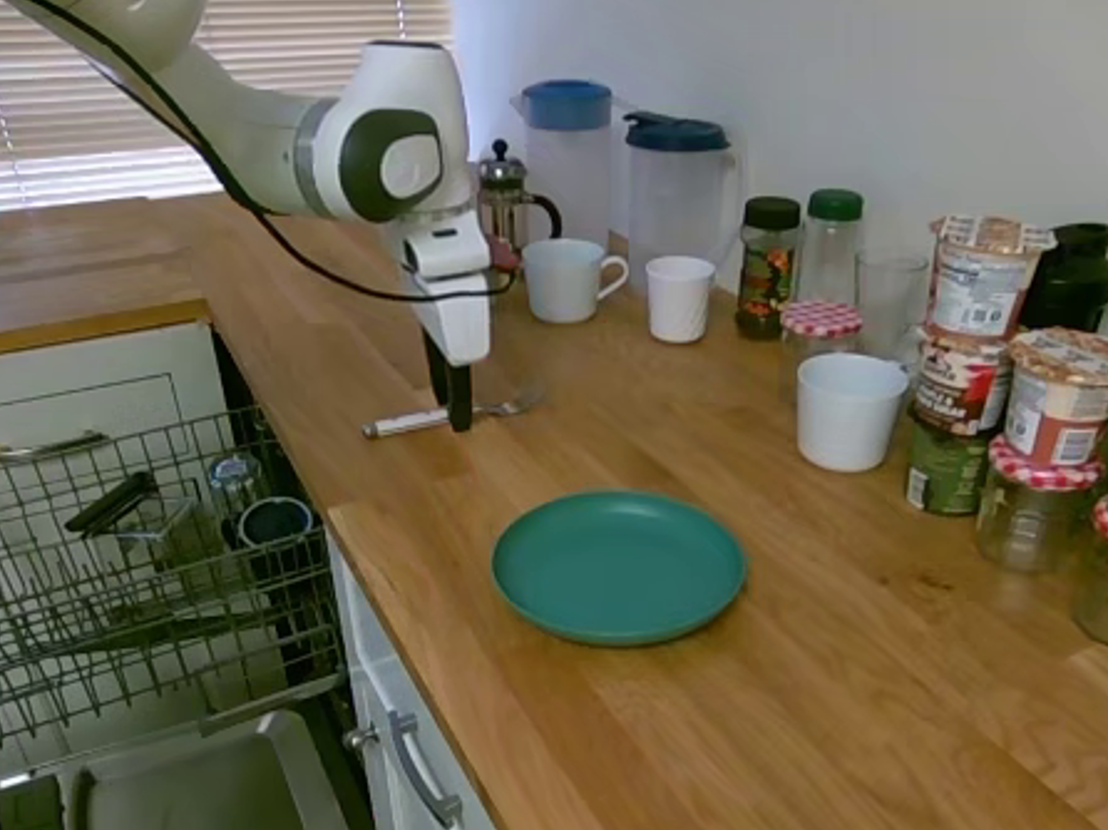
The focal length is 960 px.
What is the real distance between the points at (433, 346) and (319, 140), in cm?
27.7
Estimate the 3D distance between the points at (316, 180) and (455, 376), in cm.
22.6
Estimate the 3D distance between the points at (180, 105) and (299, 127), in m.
0.085
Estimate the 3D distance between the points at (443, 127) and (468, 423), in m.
0.276
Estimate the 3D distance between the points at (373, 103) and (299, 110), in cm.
6.0
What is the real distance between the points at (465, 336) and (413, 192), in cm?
12.9
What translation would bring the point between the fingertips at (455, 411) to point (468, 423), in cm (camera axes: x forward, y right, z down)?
-3.6, 1.7, 1.7
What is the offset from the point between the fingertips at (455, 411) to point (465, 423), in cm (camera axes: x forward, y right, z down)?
-3.8, 1.5, 1.7
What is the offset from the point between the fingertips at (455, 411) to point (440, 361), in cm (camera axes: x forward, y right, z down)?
0.3, -1.6, -5.2
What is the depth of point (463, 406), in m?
0.931
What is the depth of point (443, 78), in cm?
78.5
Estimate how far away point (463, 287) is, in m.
0.825
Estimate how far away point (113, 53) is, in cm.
57.1
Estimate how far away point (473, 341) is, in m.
0.843
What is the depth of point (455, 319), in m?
0.829
